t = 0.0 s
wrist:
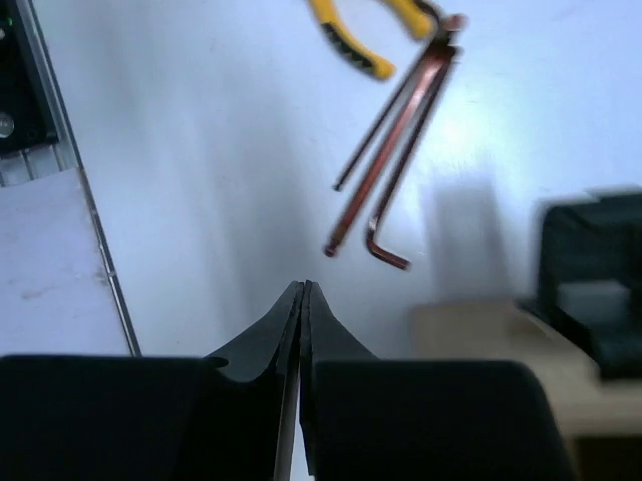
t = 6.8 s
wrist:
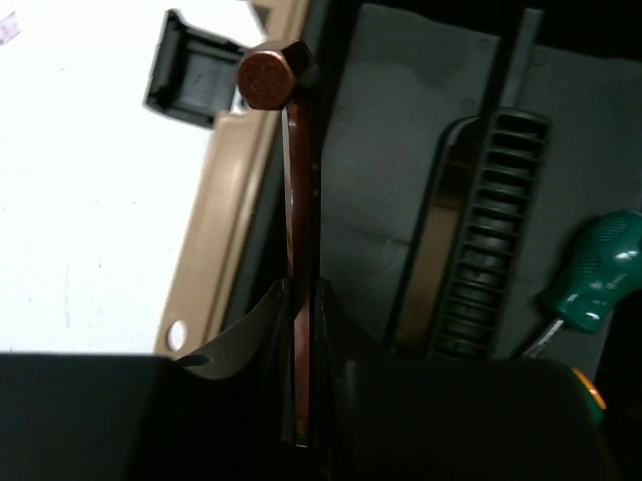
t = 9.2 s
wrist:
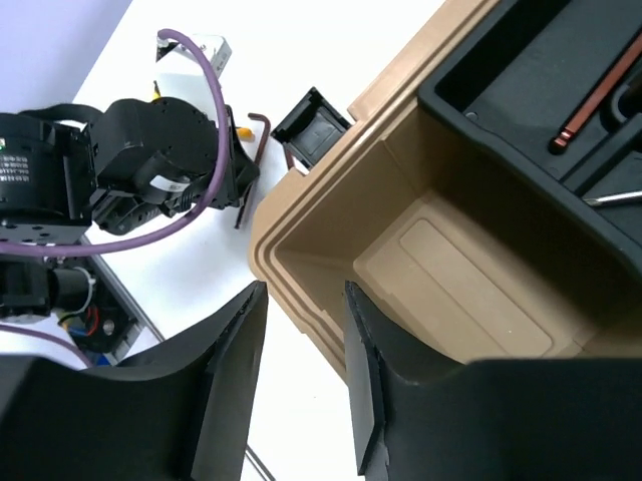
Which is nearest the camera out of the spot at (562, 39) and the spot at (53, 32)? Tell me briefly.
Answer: The spot at (562, 39) is the nearer one.
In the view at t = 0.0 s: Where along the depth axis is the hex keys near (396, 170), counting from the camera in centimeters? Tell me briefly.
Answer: Somewhere near 29.3cm.
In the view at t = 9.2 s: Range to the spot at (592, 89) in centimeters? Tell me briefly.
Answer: About 24.2cm.
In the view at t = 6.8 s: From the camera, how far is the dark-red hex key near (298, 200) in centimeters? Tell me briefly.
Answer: 11.4cm.
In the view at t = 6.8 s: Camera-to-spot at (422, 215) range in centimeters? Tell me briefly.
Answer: It's about 21.4cm away.
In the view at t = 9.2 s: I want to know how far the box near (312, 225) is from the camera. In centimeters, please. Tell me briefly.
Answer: 28.7cm or so.
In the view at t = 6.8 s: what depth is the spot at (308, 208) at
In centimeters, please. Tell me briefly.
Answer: 11.6cm from the camera.
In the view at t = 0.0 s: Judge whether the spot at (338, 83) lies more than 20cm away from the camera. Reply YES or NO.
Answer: YES
